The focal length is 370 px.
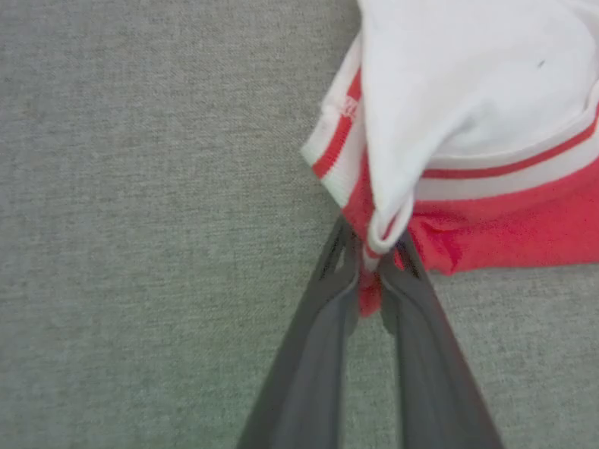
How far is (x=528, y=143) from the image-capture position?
3.73 inches

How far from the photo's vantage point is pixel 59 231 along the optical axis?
12.7 centimetres

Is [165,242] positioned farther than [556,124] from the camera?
Yes

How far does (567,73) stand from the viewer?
0.094 m

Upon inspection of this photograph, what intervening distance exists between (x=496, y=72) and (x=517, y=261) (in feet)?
0.198

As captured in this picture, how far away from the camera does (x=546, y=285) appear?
11.2cm

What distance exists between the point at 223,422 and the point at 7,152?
0.368ft

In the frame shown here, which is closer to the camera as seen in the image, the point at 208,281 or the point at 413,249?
the point at 413,249

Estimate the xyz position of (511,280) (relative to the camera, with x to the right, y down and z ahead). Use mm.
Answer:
(69, 19, 113)

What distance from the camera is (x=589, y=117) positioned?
0.323ft

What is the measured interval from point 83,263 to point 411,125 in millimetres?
107

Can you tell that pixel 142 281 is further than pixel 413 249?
Yes

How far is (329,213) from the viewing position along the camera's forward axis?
0.120 metres

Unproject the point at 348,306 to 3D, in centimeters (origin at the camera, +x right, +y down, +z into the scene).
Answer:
(1.0, 1.7, 7.6)

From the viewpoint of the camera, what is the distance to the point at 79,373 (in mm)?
118

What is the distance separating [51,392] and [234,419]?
53 mm

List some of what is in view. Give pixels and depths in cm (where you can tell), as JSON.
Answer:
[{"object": "folded-over white sleeve", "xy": [471, 82], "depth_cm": 8.9}, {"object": "cloth", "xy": [370, 255]}]

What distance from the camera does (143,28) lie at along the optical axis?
140 mm
